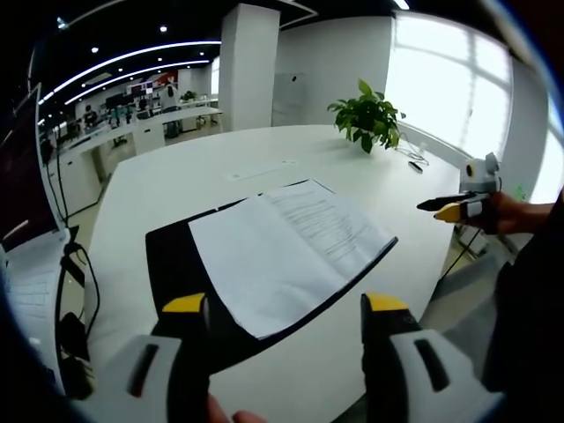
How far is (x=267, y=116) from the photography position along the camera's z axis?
2.893 meters

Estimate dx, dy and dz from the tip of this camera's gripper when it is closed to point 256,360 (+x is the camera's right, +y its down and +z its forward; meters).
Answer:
(-0.040, 0.136, 0.067)

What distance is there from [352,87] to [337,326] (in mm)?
2895

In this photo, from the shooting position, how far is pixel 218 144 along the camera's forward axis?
0.834 m

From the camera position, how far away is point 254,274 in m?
0.291

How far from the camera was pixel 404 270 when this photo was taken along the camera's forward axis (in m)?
0.309

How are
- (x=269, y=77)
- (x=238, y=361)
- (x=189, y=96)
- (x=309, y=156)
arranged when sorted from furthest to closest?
1. (x=189, y=96)
2. (x=269, y=77)
3. (x=309, y=156)
4. (x=238, y=361)

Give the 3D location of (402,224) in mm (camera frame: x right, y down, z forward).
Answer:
(321, 34, 431)

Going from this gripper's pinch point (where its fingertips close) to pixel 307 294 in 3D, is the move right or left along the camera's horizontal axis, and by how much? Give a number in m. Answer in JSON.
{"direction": "right", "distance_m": 0.032}

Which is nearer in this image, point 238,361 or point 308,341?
point 238,361

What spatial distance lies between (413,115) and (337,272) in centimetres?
252.0

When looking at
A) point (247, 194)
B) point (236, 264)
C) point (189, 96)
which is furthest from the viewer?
point (189, 96)

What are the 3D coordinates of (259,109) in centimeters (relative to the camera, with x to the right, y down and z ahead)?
(-40.7, -167.5, 271.3)

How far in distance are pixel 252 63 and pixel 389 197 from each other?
2816mm

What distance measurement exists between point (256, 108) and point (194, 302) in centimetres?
313.8

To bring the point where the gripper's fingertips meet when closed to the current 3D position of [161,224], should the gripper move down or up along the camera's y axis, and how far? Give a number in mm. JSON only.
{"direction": "up", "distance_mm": 29}

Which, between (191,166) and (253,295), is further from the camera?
(191,166)

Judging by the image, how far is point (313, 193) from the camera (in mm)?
496

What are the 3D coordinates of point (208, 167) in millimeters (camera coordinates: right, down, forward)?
(-269, -155, 607)

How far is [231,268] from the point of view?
0.297 meters

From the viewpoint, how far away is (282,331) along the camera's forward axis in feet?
0.725

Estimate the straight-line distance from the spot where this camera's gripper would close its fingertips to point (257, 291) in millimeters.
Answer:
170

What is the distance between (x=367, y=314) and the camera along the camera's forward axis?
0.269ft

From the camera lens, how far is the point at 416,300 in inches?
9.96

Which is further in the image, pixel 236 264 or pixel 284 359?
pixel 236 264

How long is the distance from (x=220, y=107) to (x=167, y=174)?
2738 millimetres

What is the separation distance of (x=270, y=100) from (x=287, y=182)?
9.276ft
